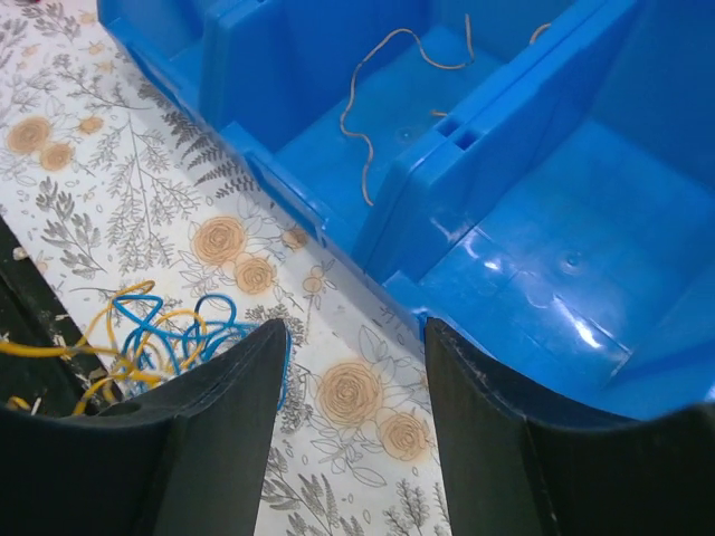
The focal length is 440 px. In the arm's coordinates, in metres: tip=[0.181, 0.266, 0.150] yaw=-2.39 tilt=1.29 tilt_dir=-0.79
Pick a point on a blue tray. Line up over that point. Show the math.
Blue tray: at (540, 218)
Spot straight below the gripper: (376, 391)
Error right in the picture ≈ 0.117 m
Error up in the picture ≈ 0.115 m
Picture right, in the arm's axes = (cos(yaw), sin(yaw)) = (cos(-2.39), sin(-2.39)) = (-0.731, -0.683)
Picture up, in the arm's axes = (-sin(yaw), cos(yaw)) = (0.683, -0.731)
Move = error right × picture right + error up × picture up = 0.117 × (-0.731, -0.683) + 0.115 × (0.683, -0.731) = (-0.007, -0.164) m
Target = tip + move = (0.181, 0.266) + (-0.007, -0.164) = (0.174, 0.102) m
Distance to move = √((-0.007)² + (-0.164)²) = 0.164 m
Already lined up (within 0.02 m)? 0.164 ≥ 0.02, so no
